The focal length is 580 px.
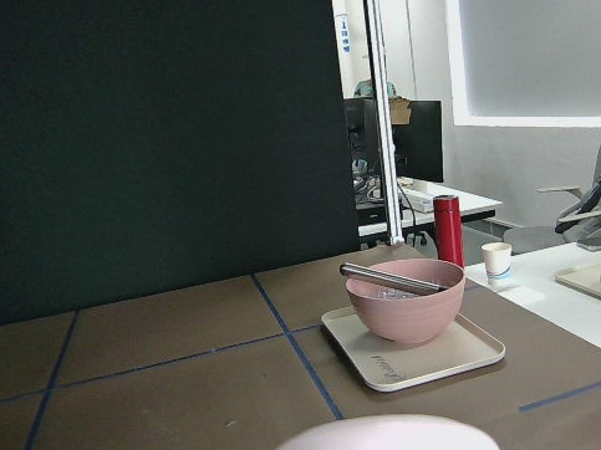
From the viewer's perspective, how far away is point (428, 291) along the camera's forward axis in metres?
0.923

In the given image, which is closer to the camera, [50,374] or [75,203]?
[50,374]

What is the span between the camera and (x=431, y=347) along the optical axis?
90.4cm

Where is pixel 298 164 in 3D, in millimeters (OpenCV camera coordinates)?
(-6, -150, 1429)

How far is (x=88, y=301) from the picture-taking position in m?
1.349

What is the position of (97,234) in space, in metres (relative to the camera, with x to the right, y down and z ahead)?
(-0.455, 0.020, 1.332)

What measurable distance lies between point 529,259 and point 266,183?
2.421 feet

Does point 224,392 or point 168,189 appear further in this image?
point 168,189

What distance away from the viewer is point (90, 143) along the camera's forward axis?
1.296 metres

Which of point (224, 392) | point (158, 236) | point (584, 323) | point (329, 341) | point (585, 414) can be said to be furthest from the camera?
point (158, 236)

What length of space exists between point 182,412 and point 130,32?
2.764 feet

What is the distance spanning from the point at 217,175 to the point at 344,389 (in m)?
0.705

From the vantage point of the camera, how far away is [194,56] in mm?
1318

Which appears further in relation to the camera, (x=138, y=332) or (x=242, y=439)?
(x=138, y=332)

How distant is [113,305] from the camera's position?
4.399ft

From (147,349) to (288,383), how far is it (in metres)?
0.326

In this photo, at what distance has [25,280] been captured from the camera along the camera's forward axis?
131.0cm

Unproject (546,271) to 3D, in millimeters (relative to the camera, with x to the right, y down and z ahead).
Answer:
(626, 119, 1430)

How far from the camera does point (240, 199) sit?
140.3cm

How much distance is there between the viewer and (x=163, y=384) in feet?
3.020

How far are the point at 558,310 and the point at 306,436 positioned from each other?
48.06 inches

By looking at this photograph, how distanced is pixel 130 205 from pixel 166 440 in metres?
0.691

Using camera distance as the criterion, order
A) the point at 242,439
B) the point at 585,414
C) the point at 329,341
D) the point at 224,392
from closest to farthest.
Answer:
the point at 585,414, the point at 242,439, the point at 224,392, the point at 329,341
